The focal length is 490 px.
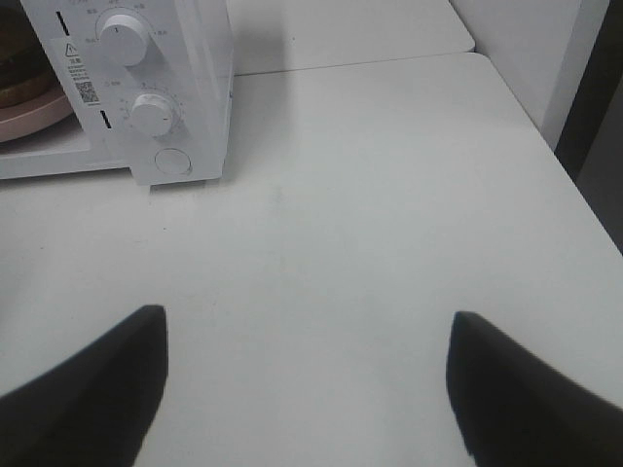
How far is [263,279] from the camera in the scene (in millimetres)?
441

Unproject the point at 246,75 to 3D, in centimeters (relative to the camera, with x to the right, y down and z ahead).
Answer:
(-9.4, -20.2, 70.3)

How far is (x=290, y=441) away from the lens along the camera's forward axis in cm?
34.1

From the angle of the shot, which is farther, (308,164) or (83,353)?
(308,164)

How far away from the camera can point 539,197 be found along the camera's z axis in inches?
19.12

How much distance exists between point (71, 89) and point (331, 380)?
1.094ft

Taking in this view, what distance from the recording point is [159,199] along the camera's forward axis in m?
0.529

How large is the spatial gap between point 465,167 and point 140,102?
0.333 m

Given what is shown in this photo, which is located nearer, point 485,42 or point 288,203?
point 288,203

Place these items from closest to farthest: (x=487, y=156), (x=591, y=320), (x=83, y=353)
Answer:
(x=83, y=353) < (x=591, y=320) < (x=487, y=156)

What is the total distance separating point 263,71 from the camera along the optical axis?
704 mm

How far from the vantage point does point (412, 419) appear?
0.344m

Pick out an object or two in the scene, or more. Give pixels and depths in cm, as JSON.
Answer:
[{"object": "microwave", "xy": [196, 97], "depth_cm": 44.7}]

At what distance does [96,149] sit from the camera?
48.1cm

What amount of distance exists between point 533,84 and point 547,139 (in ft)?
0.218

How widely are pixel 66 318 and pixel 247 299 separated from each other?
159 millimetres

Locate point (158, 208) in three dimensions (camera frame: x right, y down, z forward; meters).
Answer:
(-0.163, -0.007, 0.519)

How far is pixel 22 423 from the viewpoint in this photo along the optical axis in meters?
0.067
